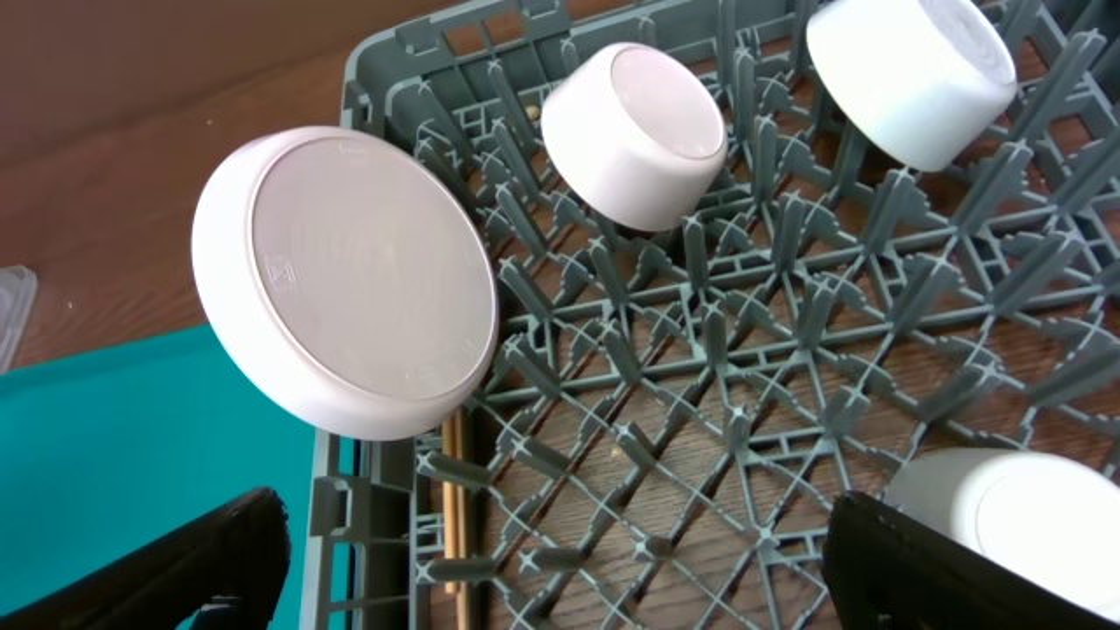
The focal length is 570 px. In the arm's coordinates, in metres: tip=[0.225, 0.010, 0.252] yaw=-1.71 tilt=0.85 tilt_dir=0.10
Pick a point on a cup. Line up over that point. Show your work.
Cup: at (1022, 508)
Spot straight below the gripper: (669, 542)
Error right in the image ~ 0.132 m
Error up in the image ~ 0.010 m
Image right, in the arm's axes = (cos(yaw), sin(yaw)) = (cos(-1.71), sin(-1.71)) = (-0.139, -0.990)
Image up, in the arm's axes = (-sin(yaw), cos(yaw)) = (0.990, -0.139)
Move = error right * image right + error up * image up = 0.132 * (-0.139, -0.990) + 0.010 * (0.990, -0.139) = (-0.008, -0.132) m
New position = tip + move = (0.225, 0.010) + (-0.008, -0.132) = (0.217, -0.122) m
Length of the move = sqrt((-0.008)**2 + (-0.132)**2) = 0.132 m
Already lined up (within 0.02 m)? 0.132 >= 0.02, so no
